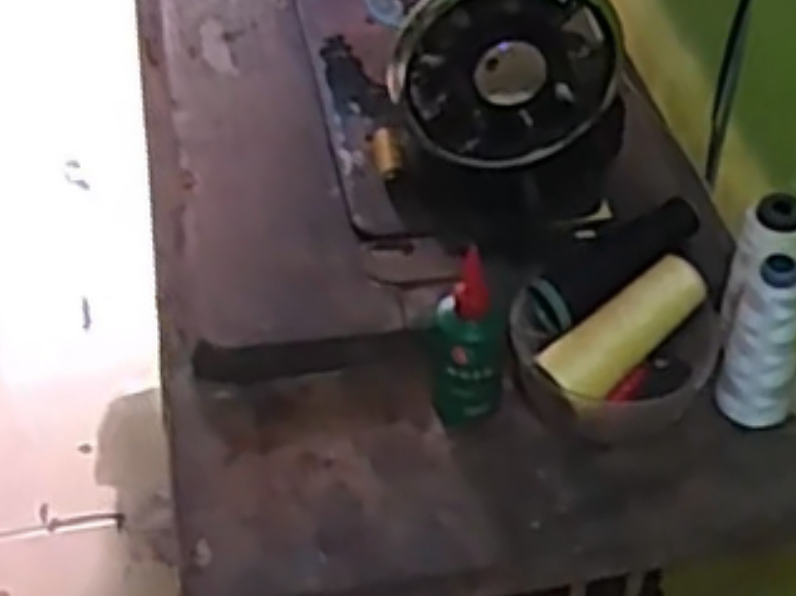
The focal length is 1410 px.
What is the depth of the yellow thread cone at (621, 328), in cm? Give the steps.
Endpoints: (559, 388), (690, 262)
Physical size ≈ 10.6 cm
Size in pixels = √((690 − 559)² + (388 − 262)²) = 182 px
Distance = focal length × physical size ÷ size in pixels = 1410 × 10.6 ÷ 182 = 82.1 cm
